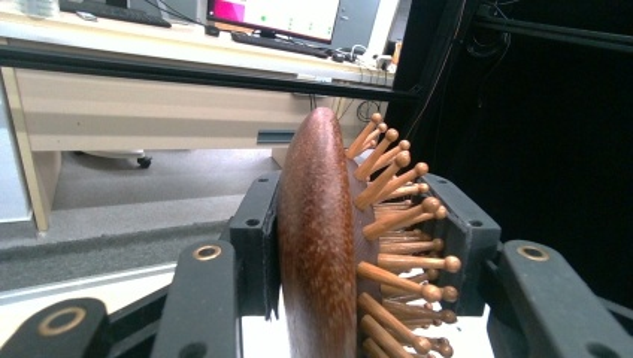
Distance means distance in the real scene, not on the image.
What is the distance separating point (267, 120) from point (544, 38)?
3.362ft

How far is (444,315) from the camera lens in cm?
8.5

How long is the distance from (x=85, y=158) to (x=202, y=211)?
0.723 meters

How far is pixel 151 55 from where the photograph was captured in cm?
102.9

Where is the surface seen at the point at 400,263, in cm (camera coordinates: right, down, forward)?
(2.4, 2.4, 9.1)

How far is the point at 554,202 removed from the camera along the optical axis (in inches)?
44.04

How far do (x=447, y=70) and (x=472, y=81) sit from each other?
0.426 feet

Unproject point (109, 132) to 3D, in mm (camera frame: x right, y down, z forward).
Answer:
(-738, -167, 1145)

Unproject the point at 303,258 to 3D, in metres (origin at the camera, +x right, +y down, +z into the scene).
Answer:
(-0.003, 0.018, 0.072)

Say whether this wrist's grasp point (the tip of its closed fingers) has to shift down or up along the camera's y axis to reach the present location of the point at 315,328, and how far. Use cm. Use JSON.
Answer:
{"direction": "down", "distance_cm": 2.4}

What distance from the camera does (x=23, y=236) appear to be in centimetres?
113.6

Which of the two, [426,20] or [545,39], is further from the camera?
[426,20]

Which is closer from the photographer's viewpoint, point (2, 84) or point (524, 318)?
point (524, 318)

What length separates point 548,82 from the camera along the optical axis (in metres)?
1.089

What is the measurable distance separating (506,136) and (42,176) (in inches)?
68.68

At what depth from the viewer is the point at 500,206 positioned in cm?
128.0

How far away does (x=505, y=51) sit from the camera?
119.7cm

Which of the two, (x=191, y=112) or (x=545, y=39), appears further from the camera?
(x=191, y=112)

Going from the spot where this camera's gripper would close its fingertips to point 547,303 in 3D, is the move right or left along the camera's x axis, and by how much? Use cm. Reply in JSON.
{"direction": "right", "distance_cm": 3.2}

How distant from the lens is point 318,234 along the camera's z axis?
0.071 metres

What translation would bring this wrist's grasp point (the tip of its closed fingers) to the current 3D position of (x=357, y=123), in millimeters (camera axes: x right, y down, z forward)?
(193, -288, 1515)

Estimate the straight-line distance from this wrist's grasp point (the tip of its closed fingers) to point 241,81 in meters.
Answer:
0.901

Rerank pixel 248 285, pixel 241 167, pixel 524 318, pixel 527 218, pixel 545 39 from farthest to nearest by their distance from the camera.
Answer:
1. pixel 241 167
2. pixel 527 218
3. pixel 545 39
4. pixel 248 285
5. pixel 524 318

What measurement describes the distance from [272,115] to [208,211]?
1.741 feet

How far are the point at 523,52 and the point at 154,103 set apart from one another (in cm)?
133.3

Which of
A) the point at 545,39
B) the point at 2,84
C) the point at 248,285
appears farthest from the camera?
the point at 545,39

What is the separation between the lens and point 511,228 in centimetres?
125.3
